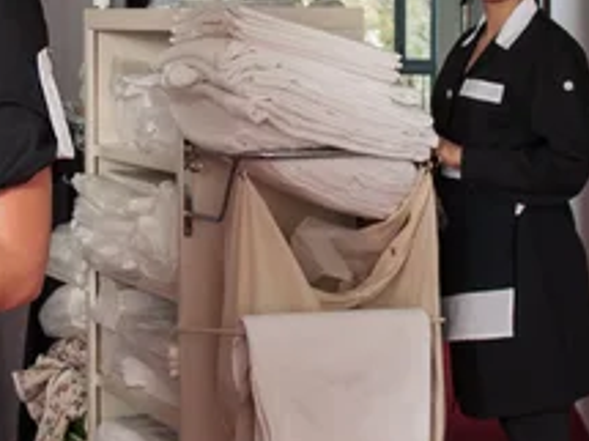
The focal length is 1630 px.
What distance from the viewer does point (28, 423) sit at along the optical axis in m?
4.55

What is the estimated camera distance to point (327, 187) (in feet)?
9.80

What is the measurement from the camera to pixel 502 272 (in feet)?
10.6

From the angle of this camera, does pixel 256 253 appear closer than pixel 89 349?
Yes

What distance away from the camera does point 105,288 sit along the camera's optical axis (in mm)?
3633

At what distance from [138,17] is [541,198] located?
3.02ft

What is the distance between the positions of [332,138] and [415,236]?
0.27 meters

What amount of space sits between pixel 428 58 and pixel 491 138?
14358mm

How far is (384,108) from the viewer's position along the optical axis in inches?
117

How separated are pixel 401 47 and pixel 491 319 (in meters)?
14.5

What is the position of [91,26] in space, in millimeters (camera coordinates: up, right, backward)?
(432, -449, -3592)

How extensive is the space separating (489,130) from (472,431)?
2179mm

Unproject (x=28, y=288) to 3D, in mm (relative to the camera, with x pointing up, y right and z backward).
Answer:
(-62, -238, -1453)

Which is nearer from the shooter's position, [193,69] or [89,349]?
[193,69]

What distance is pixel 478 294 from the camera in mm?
3235

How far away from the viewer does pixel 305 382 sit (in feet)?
9.38

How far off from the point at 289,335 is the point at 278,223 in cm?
38

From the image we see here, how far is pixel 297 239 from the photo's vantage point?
3133mm

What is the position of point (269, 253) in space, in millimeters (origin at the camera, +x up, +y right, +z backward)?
(-59, -45, -2972)

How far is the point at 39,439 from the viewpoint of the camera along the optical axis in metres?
3.93
